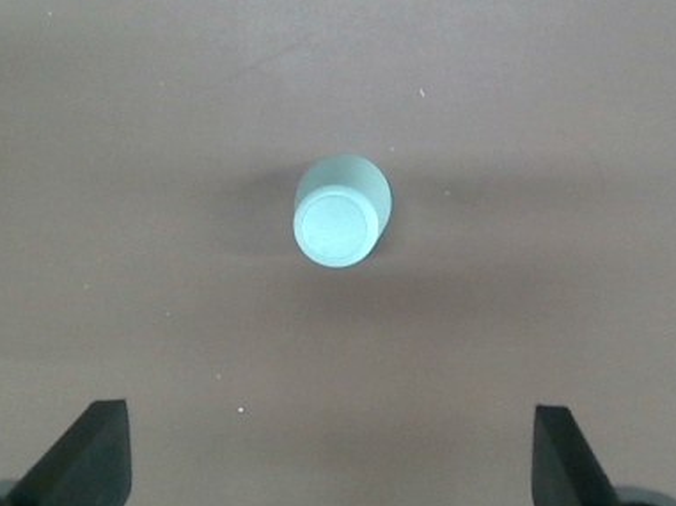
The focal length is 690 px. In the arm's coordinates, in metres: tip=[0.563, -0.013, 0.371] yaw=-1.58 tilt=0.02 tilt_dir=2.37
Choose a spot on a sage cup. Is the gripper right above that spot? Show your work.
Sage cup: pixel (339, 210)
Where the gripper would land: (369, 203)
Error right in the image ≈ -0.019 m
Error up in the image ≈ -0.002 m
Image right, in the arm's axes = (cos(yaw), sin(yaw)) = (cos(-1.58), sin(-1.58)) = (-0.009, -1.000)
Image up, in the arm's axes = (-sin(yaw), cos(yaw)) = (1.000, -0.009)
Move = error right * image right + error up * image up = -0.019 * (-0.009, -1.000) + (-0.002) * (1.000, -0.009) = (-0.002, 0.019) m
Target = tip + move = (0.563, -0.013) + (-0.002, 0.019) = (0.561, 0.006) m
Length of the move = sqrt((-0.002)^2 + 0.019^2) = 0.019 m
Lined up (within 0.02 m)? 0.019 < 0.02, so yes
